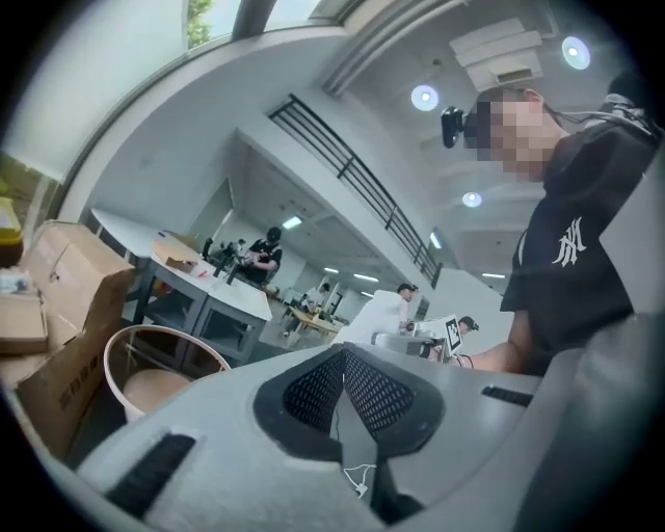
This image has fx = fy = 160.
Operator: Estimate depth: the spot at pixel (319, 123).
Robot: 239.8 cm.
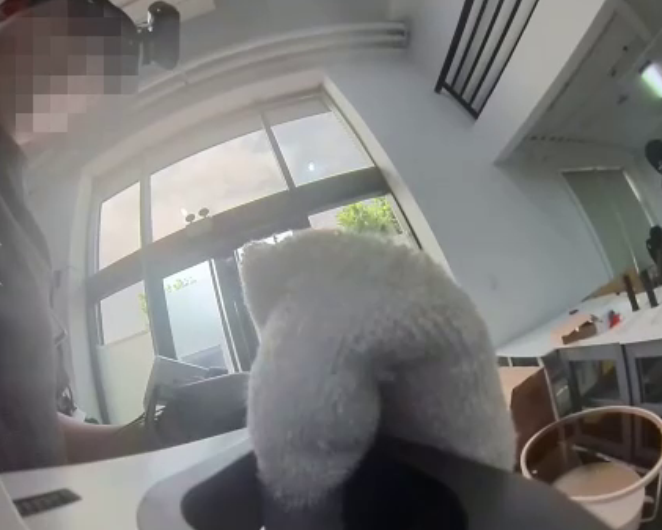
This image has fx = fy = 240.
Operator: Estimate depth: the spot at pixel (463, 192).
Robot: 221.6 cm.
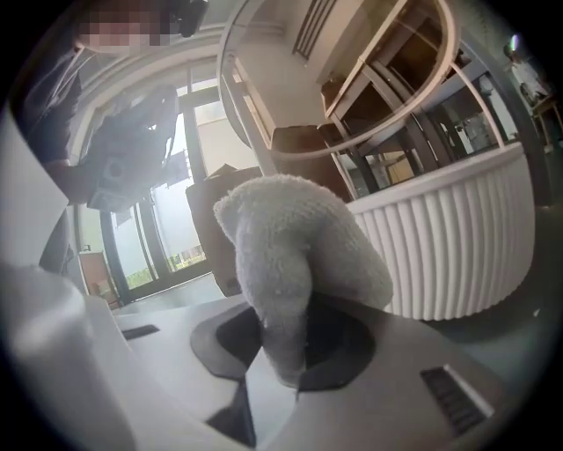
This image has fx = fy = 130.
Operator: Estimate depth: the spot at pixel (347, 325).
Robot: 6.8 cm.
